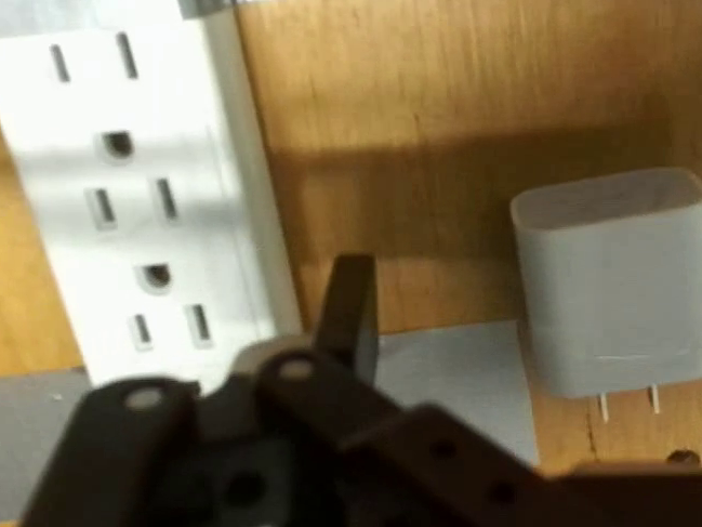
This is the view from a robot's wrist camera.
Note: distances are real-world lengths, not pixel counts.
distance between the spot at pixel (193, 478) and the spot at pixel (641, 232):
10 cm.
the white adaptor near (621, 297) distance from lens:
16 cm.
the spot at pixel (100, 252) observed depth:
17 cm.
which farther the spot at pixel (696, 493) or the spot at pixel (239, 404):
The spot at pixel (239, 404).
